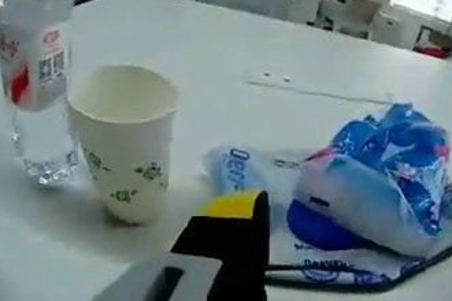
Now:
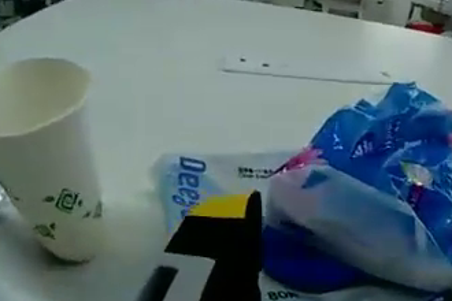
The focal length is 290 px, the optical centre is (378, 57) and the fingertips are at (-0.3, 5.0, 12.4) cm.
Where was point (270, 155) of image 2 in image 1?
[297, 151]
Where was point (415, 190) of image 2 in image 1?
[402, 181]
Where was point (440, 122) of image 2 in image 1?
[427, 135]
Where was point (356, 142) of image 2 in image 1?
[363, 144]
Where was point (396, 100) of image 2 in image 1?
[395, 116]
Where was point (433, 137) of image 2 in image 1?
[421, 145]
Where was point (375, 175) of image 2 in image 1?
[376, 167]
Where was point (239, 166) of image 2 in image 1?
[274, 158]
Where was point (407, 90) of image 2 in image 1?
[404, 110]
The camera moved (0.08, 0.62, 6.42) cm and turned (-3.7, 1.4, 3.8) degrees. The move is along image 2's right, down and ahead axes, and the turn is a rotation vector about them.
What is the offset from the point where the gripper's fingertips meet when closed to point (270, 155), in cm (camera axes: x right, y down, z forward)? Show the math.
Match in image 1: (297, 151)
Lens distortion: too large to triangulate
Depth ~ 18.3 cm
Right of the camera ~ -7.4 cm
Down from the camera ~ 6.7 cm
From the fingertips = (right, down, depth) - fingertips = (-7.4, 6.7, 18.3) - (-0.3, 5.0, 12.4) = (-7.1, 1.7, 5.9) cm
If I closed now, would that point be between the fingertips? no
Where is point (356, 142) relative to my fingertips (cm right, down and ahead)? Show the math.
Match in image 1: (363, 144)
Lens distortion: small
With the camera's turn undone = (363, 144) rotated by (3.7, -1.4, -3.8) degrees = (361, 125)
Parallax in y = 125 - 142 = -17 px
Pixels from centre = 125 - 57 = 68 px
Depth = (focal length * move down - pixels from centre * move ahead) / parallax = (290 * 0.62 - 68 * 6.42) / (-17) = (179.8 - 436.56) / (-17) = -256.76 / (-17) = 15.1 cm
Right of the camera ~ -1.1 cm
Down from the camera ~ 4.6 cm
From the fingertips = (right, down, depth) - fingertips = (-1.1, 4.6, 15.1) - (-0.3, 5.0, 12.4) = (-0.8, -0.4, 2.7) cm
If I closed now, would that point be between the fingertips? no
